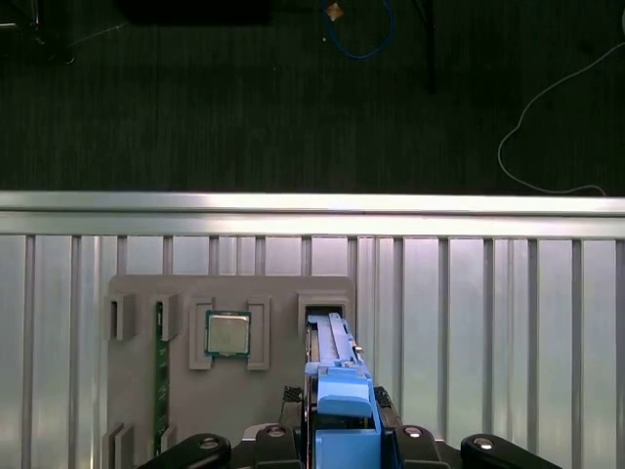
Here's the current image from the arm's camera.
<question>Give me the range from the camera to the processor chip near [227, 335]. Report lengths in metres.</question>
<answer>roughly 0.310 metres</answer>
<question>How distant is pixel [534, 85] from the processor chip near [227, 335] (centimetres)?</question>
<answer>roughly 129.1 centimetres</answer>
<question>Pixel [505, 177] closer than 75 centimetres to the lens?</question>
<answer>no</answer>
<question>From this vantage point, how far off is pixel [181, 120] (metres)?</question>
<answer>roughly 1.144 metres</answer>
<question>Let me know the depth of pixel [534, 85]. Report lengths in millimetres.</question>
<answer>roughly 1192 millimetres</answer>
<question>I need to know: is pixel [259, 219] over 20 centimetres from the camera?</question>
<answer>yes</answer>
